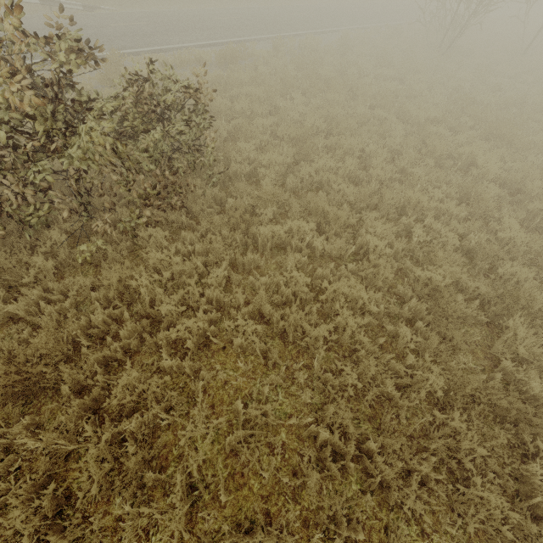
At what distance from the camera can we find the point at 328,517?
2875 millimetres

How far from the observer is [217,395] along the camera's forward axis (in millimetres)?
3535

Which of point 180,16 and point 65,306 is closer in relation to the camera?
point 65,306

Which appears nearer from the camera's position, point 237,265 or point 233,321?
point 233,321

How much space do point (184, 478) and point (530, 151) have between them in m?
11.6

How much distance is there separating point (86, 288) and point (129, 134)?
2.89 meters

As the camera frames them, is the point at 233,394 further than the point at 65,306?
No

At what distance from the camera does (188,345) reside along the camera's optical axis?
12.0 ft

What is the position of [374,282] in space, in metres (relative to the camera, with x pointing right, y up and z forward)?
(1.78, -0.20, 4.69)

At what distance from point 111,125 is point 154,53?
10.6m

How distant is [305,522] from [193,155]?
19.1 ft

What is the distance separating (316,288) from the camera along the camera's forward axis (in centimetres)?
464

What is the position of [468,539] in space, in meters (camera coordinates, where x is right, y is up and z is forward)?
(2.07, -2.81, 2.85)

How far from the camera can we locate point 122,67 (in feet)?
32.0

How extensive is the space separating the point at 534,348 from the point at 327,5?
29620 millimetres

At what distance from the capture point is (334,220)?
5250 mm

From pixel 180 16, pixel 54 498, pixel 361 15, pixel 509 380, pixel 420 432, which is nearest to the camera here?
pixel 54 498

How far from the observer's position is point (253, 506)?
2885 mm

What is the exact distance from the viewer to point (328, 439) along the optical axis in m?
3.11

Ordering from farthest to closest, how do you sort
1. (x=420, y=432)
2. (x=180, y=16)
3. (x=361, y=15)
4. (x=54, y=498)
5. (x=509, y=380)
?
(x=361, y=15)
(x=180, y=16)
(x=509, y=380)
(x=420, y=432)
(x=54, y=498)

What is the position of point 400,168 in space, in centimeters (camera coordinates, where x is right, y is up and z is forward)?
(334, 268, 705)

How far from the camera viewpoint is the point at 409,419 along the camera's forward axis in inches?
139

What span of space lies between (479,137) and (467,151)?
225 centimetres
